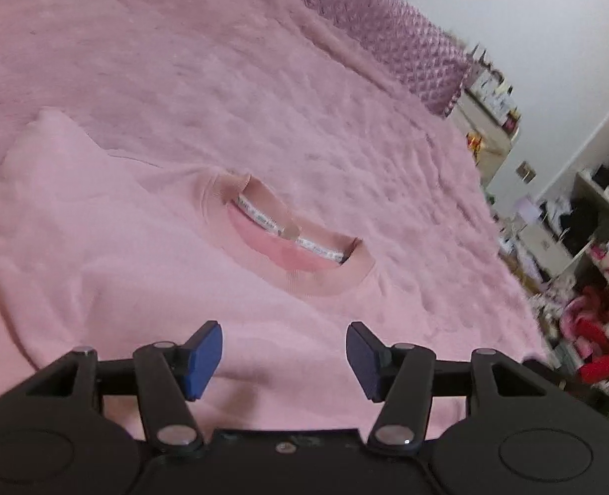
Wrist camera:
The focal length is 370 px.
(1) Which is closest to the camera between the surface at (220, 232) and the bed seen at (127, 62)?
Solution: the surface at (220, 232)
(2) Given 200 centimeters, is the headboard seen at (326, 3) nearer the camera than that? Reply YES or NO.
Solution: YES
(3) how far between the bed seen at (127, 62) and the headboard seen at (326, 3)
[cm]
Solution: 107.5 centimeters
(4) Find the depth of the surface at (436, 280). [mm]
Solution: 564 millimeters
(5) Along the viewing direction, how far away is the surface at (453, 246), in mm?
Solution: 774 millimeters
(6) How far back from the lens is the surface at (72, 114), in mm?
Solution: 285 millimeters
